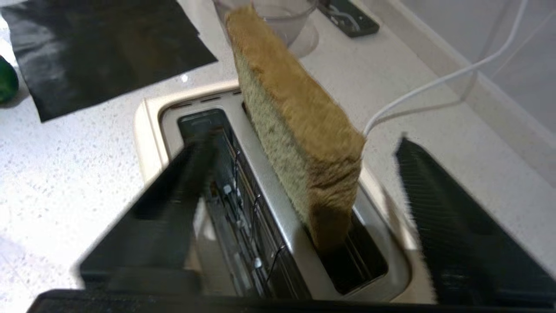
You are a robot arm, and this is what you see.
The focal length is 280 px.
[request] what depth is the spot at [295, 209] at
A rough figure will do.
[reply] Approximately 15 cm
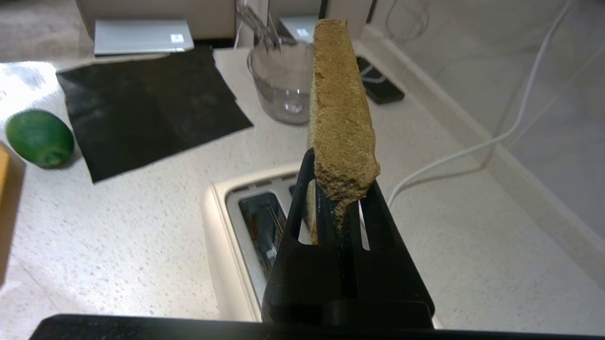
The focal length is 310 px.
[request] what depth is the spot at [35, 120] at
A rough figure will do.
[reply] Approximately 38 cm
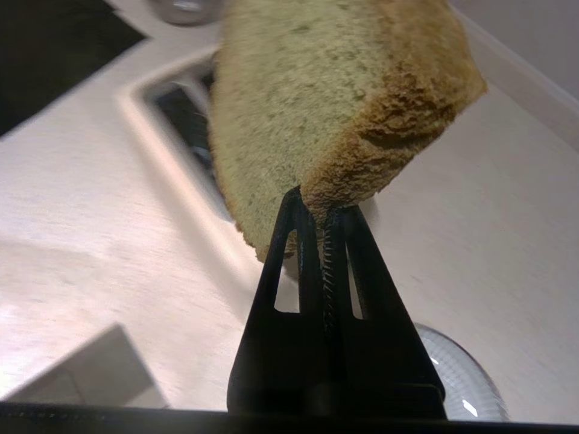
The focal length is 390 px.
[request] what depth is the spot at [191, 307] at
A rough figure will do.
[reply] Approximately 41 cm
